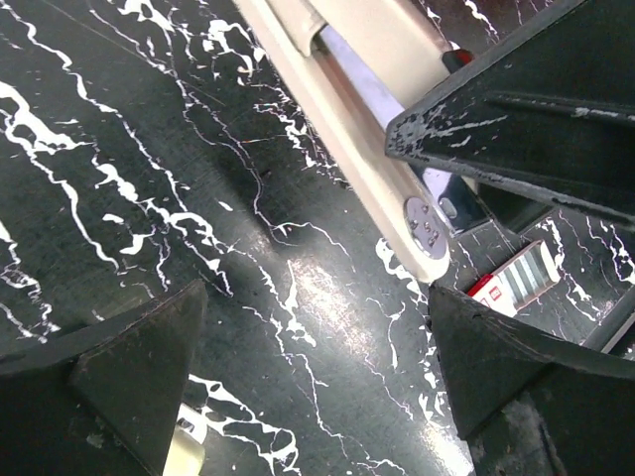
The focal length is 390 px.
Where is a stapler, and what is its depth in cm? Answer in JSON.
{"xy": [355, 59], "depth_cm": 13.7}
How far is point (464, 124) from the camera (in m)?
0.116
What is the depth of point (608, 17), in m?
0.090
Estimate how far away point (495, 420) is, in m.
0.094
